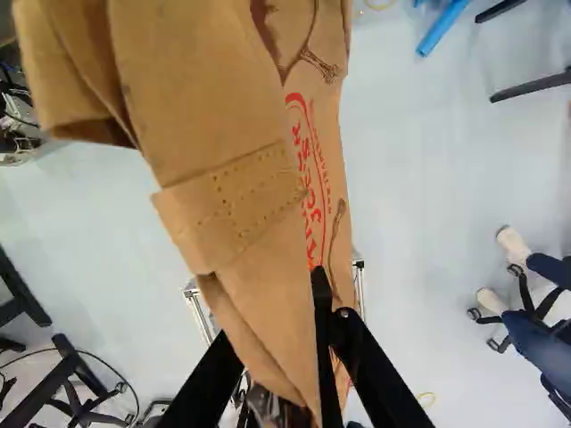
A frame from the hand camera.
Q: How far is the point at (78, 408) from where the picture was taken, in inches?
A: Depth: 55.1 inches.
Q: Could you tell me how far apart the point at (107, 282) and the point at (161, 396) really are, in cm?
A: I get 100.1 centimeters.
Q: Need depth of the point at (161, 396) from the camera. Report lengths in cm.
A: Roughly 155.9 centimeters.
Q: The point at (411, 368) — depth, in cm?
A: Its depth is about 157.8 centimeters.
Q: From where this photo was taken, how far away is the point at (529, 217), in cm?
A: I'd say 124.7 centimeters.
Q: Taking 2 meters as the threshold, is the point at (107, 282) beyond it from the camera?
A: No.
